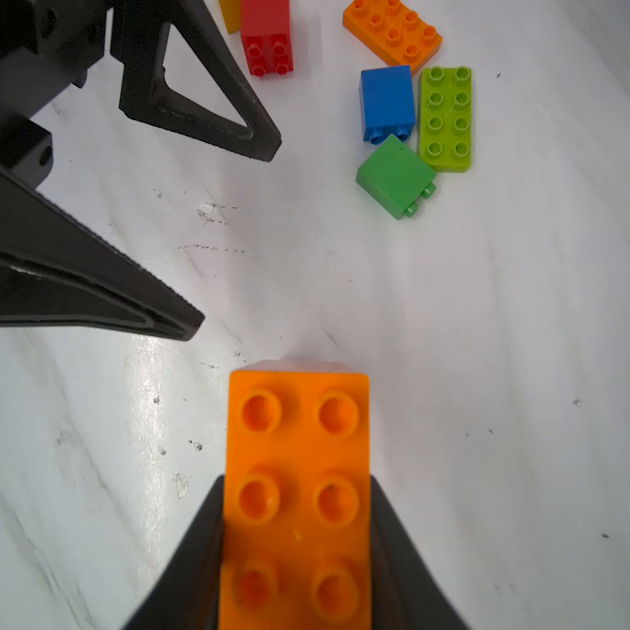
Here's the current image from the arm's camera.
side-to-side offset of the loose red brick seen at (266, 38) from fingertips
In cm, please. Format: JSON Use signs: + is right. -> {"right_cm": -1.9}
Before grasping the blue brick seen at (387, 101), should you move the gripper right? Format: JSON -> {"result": true}
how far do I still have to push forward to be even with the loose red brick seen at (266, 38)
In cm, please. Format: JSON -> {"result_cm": 20.4}
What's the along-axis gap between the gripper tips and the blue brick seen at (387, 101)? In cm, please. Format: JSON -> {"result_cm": 19.0}
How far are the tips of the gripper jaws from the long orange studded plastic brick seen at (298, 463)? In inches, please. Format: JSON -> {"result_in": 1.3}
